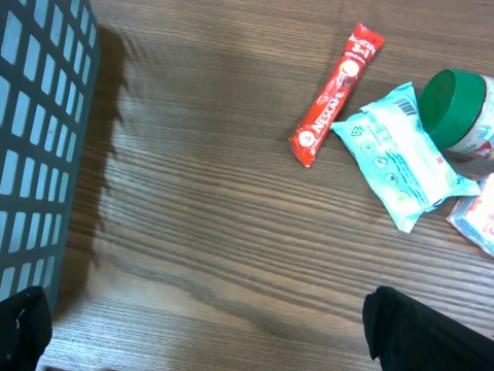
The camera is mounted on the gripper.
- Must the end effector translate rightward to align with the red sachet near (365, 42)? Write 1 for yes and 0 for no.
- 1
- what correction lines the end effector up with the barcode near (403, 103)? horizontal and vertical
Roughly is fine.
- right 17 centimeters, up 1 centimeter
- How far to the left or right of where the gripper is pointing is the green-lidded jar near (480, 109)? Roughly is fine.
- right 22 centimeters
- Measured only along the gripper's pointing direction, how far away from the fingertips is the green-lidded jar near (480, 109)? Roughly is fine.
- 20 centimeters
- I'd like to know the vertical offset, gripper frame, from my fingers' line to the red sachet near (365, 42). Roughly is fine.
- up 5 centimeters
- Estimate the distance between the camera and the barcode near (403, 103). Roughly is fine.
- 30 centimeters
